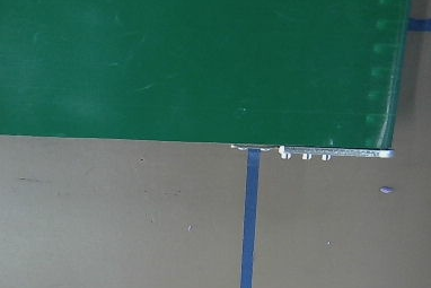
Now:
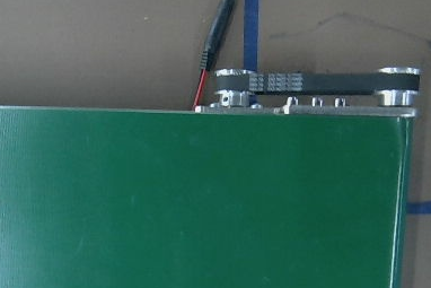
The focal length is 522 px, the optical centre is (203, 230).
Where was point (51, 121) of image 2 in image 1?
out of view
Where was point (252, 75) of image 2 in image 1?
out of view
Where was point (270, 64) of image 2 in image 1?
out of view
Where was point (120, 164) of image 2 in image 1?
out of view
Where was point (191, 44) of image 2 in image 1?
out of view
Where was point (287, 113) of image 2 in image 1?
out of view
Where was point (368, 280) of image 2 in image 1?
[371, 72]
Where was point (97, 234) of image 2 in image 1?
[122, 19]
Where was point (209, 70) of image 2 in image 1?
out of view
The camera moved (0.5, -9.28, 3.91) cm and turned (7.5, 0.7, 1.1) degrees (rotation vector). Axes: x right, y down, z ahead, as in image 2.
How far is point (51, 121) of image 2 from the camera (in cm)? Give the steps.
Match in image 1: out of view, so can't triangulate
Depth by eye ≈ 30.4 cm
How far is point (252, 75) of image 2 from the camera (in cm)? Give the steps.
Match in image 1: out of view, so can't triangulate
Depth by eye ≈ 32.3 cm
